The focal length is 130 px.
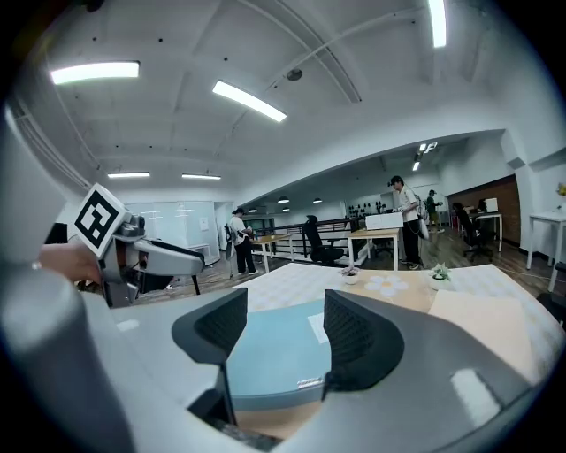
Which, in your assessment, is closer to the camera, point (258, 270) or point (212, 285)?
point (212, 285)

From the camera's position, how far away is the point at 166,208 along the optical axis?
3.60 meters

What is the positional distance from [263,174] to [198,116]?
245.9 centimetres

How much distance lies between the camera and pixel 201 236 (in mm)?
4423

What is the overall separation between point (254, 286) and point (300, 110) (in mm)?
3538

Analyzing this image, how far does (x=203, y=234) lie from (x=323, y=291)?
5085 millimetres

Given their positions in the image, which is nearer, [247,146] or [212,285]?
[212,285]

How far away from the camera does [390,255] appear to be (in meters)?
2.63

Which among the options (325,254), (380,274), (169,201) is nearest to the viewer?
(380,274)

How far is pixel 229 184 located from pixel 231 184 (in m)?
0.08

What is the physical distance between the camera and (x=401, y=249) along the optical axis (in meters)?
2.22

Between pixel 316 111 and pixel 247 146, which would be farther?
pixel 247 146

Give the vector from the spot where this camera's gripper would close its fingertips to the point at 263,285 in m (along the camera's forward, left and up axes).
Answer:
(0.542, 0.106, -0.260)

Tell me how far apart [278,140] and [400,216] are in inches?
138.54

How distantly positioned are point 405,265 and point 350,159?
2.26 meters

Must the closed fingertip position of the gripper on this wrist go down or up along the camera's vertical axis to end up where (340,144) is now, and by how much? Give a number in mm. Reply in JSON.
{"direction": "up", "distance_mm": 1686}

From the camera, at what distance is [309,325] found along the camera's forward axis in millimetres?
257

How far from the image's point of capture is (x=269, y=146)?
12.349 feet

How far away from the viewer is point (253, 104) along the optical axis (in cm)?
150.5

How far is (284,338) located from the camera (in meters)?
0.23

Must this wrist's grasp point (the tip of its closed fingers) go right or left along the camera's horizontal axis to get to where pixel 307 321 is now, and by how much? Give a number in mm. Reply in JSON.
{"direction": "right", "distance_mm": 59}

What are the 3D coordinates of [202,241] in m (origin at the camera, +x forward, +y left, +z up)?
(4.446, 3.009, -0.608)

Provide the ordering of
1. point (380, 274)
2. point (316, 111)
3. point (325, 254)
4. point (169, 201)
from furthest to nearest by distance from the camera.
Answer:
point (169, 201), point (316, 111), point (325, 254), point (380, 274)

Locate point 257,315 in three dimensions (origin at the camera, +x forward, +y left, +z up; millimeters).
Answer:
(317, 73, -245)

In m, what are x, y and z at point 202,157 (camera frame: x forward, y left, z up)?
(3.644, 2.667, 2.145)

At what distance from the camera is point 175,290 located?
83.33 inches

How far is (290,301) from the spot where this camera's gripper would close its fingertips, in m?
0.44
